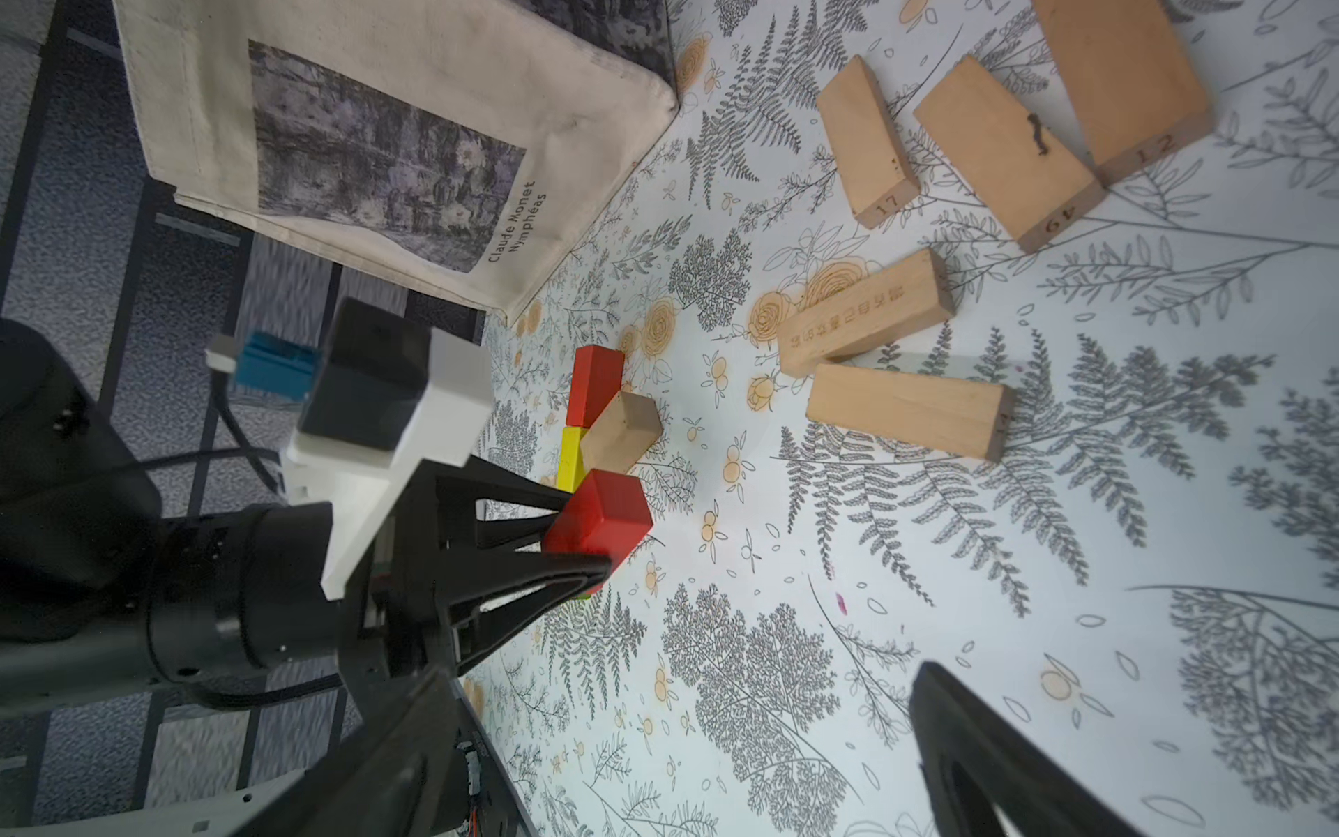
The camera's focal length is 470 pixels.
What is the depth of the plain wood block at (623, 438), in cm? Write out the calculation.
Real size ≈ 4.0 cm
Edge pixels: (599, 417), (643, 455)
Size in pixels = √((643 − 599)² + (455 − 417)²) = 58 px
Distance from the camera = focal length × real size ÷ size in pixels = 470 × 4.0 ÷ 58 = 32.4 cm
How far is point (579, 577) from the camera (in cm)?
21.4
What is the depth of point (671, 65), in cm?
37.3
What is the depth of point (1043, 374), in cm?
15.9
